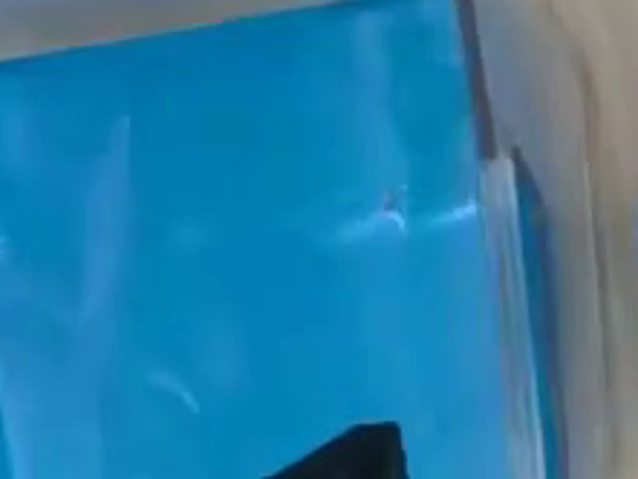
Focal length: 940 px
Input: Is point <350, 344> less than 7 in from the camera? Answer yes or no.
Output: No
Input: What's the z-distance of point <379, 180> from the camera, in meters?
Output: 0.23 m
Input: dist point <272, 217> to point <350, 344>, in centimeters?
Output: 4 cm
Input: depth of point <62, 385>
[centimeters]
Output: 28 cm
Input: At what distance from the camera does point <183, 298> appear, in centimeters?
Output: 26 cm
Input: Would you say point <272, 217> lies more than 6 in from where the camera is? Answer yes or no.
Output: Yes
